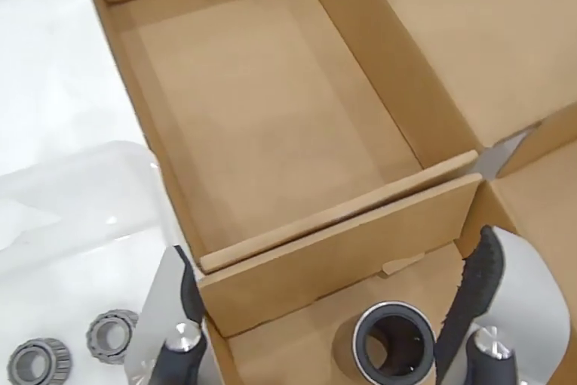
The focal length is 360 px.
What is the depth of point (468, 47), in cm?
27.2
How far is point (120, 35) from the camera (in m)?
0.329
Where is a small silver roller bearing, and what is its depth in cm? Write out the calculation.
Position in the image: (108, 334)
Endpoints: (100, 360), (118, 309)
Size in pixels = √((118 - 100)² + (360 - 309)²) = 54 px
True size ≈ 3.6 cm
Distance from the camera = focal length × true size / size in pixels = 360 × 3.6 / 54 = 24.0 cm
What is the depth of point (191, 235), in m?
0.241
